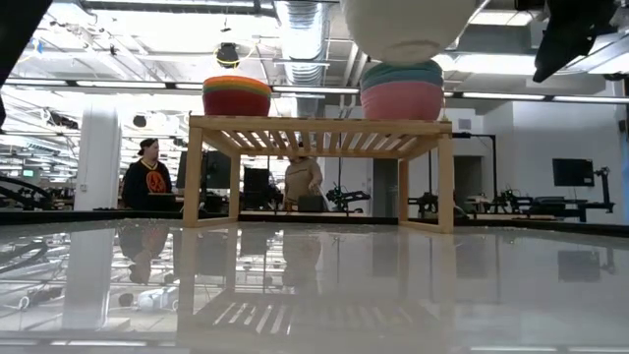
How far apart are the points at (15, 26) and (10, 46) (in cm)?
2.4
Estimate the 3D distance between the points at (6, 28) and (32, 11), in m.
0.032
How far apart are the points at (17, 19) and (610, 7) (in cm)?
67.5
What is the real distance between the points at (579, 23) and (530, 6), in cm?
10.5
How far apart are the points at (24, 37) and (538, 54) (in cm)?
60.0
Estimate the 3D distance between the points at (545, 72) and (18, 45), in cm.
64.7
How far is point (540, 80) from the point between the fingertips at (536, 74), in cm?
2.4
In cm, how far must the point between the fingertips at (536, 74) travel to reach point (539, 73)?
2.6
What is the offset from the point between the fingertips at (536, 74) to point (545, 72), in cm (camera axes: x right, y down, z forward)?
2.4, -0.7, 1.5
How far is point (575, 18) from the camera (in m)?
0.363
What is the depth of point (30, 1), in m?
0.353
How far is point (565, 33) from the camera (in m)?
0.366
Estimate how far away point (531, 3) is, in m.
0.434
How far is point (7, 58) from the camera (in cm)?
36.6
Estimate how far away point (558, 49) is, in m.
0.371
